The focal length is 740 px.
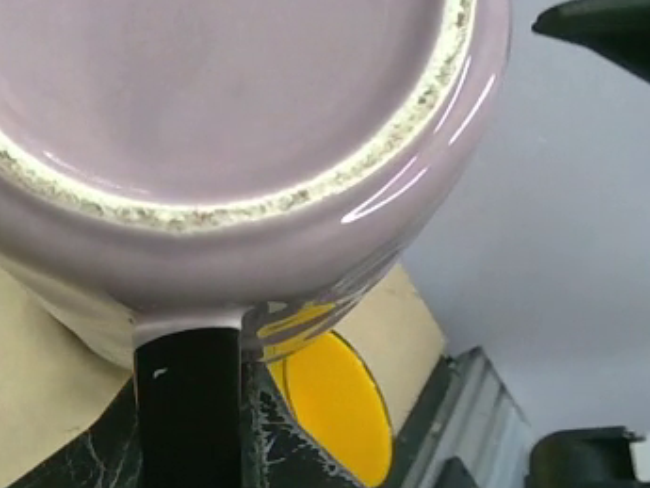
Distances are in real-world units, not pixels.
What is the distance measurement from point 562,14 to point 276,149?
18.8cm

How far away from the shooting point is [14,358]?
0.321 metres

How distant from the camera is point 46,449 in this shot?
31.2 cm

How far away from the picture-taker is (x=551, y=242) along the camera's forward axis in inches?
29.15

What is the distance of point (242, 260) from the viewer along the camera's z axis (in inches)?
3.27

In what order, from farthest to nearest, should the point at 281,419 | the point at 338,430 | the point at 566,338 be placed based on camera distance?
the point at 566,338 > the point at 338,430 > the point at 281,419

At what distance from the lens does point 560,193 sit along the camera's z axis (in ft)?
2.380

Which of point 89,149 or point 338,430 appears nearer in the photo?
point 89,149

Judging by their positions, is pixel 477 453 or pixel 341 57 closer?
pixel 341 57

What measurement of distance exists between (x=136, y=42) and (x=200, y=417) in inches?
1.88

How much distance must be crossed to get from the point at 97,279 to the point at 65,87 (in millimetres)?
23

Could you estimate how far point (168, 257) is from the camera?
0.268 feet

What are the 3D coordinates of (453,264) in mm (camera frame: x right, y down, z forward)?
(131, 22, 778)

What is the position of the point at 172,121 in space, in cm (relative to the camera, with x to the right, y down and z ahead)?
(-1.8, -1.4, 8.5)

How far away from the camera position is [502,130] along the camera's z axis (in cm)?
72.9

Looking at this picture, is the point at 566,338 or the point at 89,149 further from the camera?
the point at 566,338

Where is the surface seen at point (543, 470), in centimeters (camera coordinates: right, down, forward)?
(14.0, 14.6, 48.6)

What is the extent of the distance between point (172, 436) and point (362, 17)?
5.8 centimetres

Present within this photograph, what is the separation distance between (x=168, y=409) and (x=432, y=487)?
20.74 inches

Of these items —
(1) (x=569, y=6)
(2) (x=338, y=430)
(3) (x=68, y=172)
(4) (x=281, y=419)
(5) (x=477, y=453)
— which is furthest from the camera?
(5) (x=477, y=453)

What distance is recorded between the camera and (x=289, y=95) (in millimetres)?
88

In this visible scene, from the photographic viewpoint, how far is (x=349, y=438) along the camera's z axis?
1.296 ft

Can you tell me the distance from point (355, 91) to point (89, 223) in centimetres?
3.5
